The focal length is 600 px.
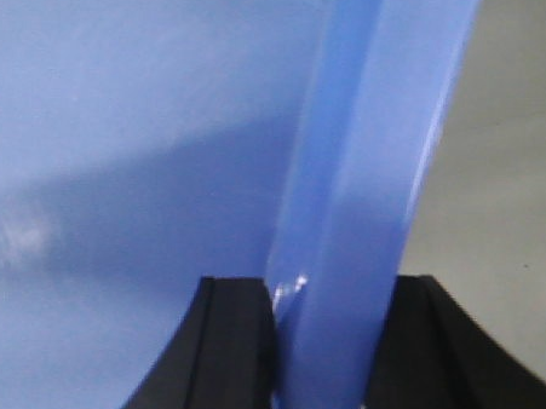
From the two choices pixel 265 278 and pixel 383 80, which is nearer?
pixel 383 80

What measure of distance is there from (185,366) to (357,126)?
4.5 cm

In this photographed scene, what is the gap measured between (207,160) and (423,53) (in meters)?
0.089

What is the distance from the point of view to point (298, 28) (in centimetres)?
16.4

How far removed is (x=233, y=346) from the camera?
0.090m

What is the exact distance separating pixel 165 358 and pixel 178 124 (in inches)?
3.57

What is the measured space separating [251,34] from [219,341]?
100 mm

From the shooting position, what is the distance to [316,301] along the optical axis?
0.097m

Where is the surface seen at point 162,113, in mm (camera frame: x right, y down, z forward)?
(-31, -26, 167)

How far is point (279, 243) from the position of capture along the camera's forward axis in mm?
168

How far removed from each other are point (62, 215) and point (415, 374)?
0.380 feet

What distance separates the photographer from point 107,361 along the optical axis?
7.11 inches

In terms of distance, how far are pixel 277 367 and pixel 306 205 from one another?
0.043 metres

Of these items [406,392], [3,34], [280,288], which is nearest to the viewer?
[406,392]

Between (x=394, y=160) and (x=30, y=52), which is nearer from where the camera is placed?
(x=394, y=160)

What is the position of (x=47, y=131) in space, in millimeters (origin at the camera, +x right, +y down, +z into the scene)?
(-62, -20, 166)

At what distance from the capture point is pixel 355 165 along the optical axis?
99mm

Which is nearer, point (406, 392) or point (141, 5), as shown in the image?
point (406, 392)

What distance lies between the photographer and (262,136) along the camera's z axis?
0.169 meters

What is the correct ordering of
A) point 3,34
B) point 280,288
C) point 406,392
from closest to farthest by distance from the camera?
point 406,392 < point 280,288 < point 3,34

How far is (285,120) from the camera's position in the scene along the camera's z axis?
0.550 ft

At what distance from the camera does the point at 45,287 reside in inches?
6.74

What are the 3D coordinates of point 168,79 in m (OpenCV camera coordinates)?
(-0.029, -0.035, 0.165)
